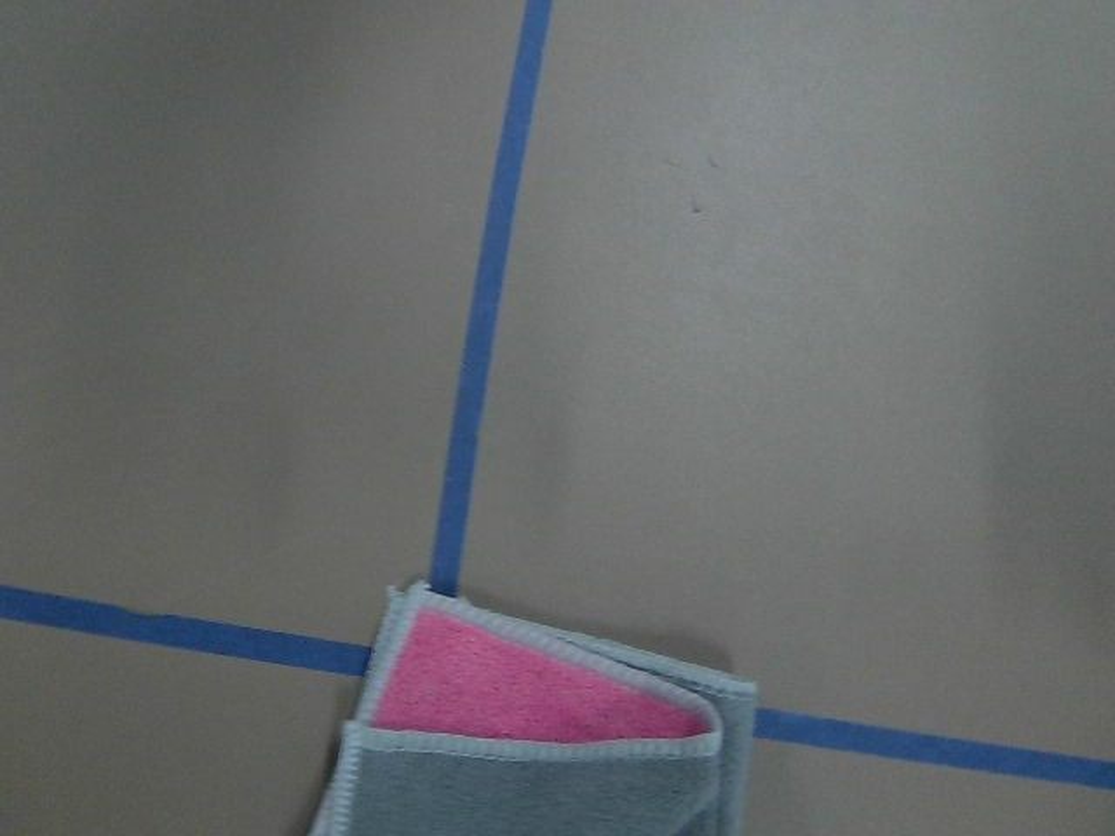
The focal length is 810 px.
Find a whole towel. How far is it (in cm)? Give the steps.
Position in the image: (497, 723)
Opposite edges: (358, 709), (753, 709)
Apparent span = 753 - 358 = 395 px
True span ~ 13.4 cm
Depth = focal length * true span / apparent span = 810 * 13.4 / 395 = 27.5 cm
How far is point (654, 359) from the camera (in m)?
0.302
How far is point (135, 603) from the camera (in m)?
0.262
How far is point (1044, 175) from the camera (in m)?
0.339
